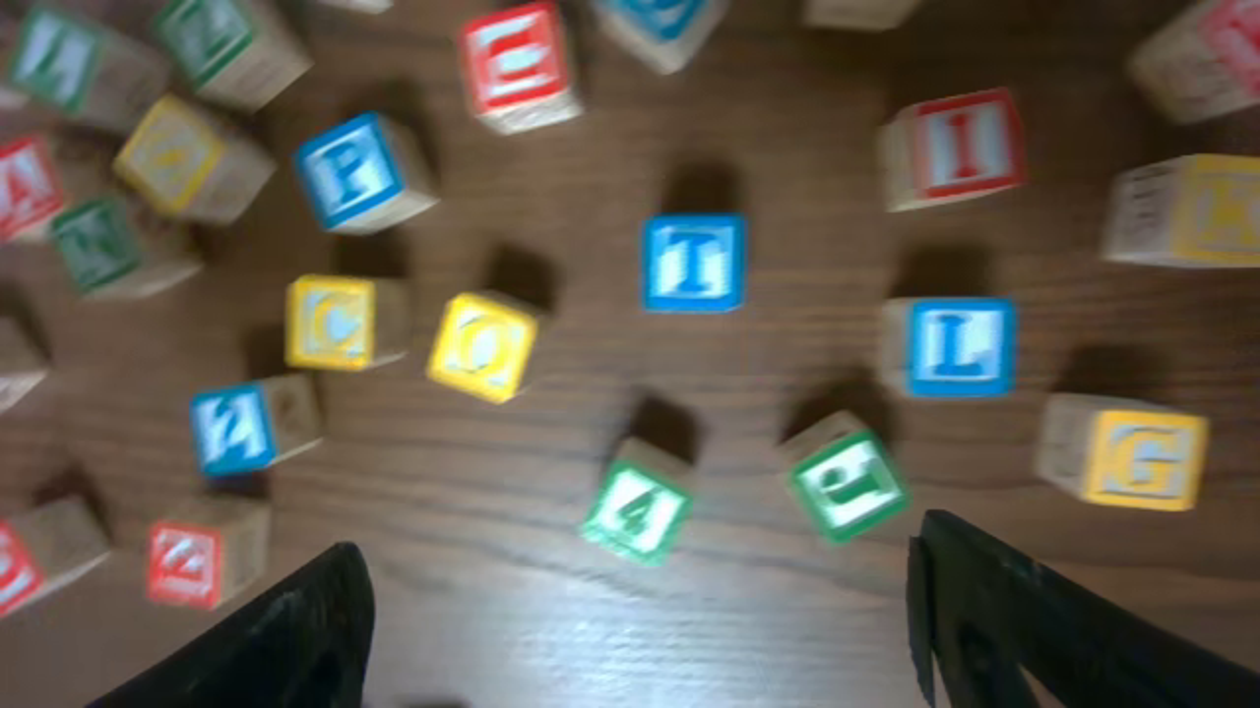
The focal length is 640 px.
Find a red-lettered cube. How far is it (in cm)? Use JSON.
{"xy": [514, 48], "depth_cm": 20.6}
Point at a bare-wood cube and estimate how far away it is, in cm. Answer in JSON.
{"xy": [207, 539], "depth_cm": 23.8}
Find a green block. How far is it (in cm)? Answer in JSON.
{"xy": [847, 484], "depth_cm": 20.8}
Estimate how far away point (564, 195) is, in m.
0.239
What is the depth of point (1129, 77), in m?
0.212
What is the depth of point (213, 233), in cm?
25.7
